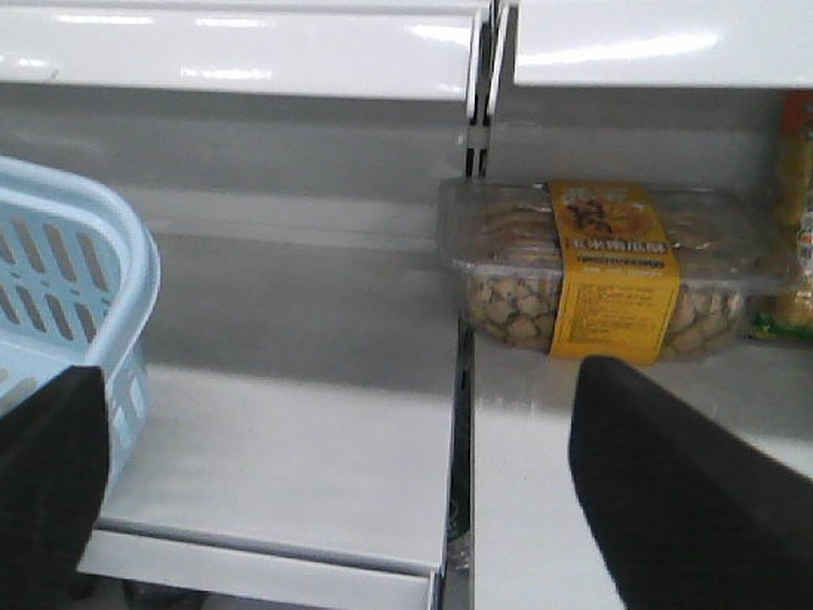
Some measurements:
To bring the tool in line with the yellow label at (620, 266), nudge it right.
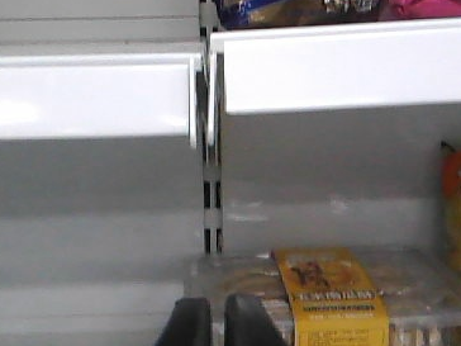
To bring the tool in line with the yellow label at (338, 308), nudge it right.
